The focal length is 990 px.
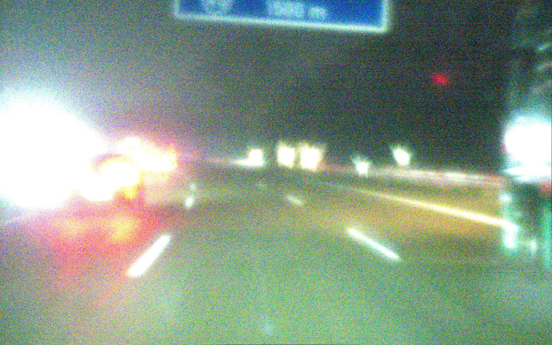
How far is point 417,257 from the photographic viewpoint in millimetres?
14837

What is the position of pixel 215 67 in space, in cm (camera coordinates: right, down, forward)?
(-178, -307, 3000)

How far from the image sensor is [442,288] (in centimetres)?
1153

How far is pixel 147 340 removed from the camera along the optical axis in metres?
8.05

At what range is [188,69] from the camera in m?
30.0

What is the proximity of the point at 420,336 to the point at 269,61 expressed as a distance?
72.6 feet

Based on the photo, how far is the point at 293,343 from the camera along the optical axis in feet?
26.6

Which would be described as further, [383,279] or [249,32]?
[249,32]

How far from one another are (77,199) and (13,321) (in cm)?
1479

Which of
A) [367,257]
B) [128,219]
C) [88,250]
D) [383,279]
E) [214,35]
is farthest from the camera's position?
[214,35]

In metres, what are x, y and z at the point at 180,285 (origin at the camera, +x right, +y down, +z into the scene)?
(-1.11, 1.37, 11.65)

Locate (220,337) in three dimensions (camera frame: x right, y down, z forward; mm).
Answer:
(-453, 1430, 8404)

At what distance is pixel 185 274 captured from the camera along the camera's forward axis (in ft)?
41.8

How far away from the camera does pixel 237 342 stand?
8.02 metres

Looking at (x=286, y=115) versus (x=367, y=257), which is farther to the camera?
(x=286, y=115)

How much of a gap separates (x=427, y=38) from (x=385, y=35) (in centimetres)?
126

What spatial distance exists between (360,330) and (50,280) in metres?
4.76

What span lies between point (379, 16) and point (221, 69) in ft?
16.7

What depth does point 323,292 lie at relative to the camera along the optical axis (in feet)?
36.3

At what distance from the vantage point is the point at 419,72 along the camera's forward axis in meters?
30.1

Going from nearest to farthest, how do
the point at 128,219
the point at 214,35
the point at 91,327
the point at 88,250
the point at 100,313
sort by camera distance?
the point at 91,327 → the point at 100,313 → the point at 88,250 → the point at 128,219 → the point at 214,35

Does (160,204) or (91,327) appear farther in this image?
(160,204)

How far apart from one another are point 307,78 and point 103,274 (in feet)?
60.3
